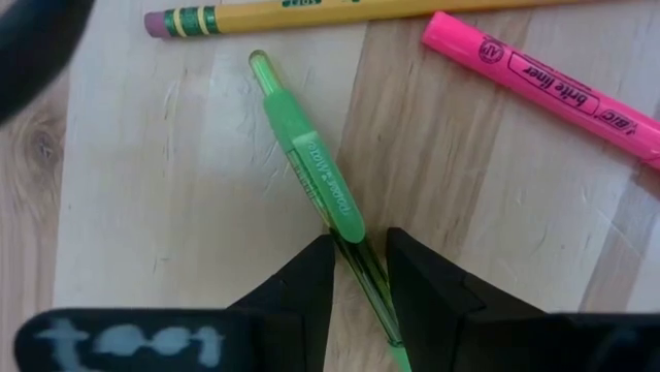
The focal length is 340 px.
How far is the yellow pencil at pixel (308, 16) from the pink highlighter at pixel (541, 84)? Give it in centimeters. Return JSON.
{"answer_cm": 5.6}
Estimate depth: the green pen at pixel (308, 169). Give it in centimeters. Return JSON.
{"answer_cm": 7.9}
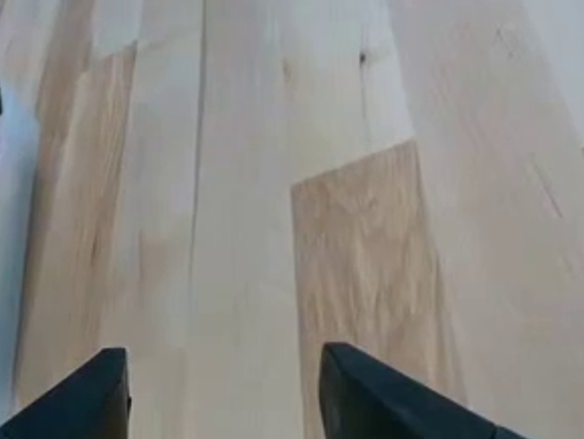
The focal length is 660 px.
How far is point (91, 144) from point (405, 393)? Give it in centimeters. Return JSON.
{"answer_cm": 28.0}
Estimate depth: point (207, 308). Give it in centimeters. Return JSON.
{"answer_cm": 23.5}
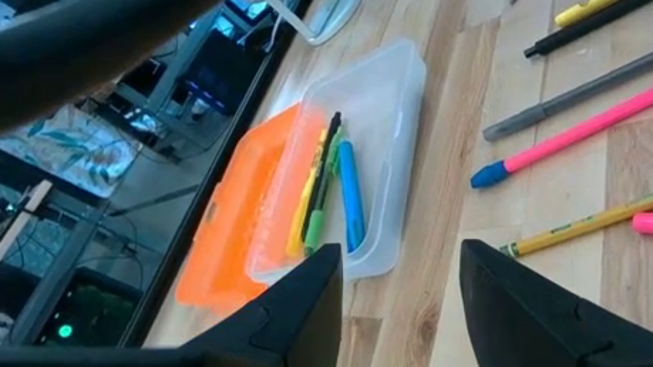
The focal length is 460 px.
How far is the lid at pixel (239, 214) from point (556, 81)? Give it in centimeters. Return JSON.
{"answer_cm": 35.1}
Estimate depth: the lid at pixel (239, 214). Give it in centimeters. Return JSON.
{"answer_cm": 51.9}
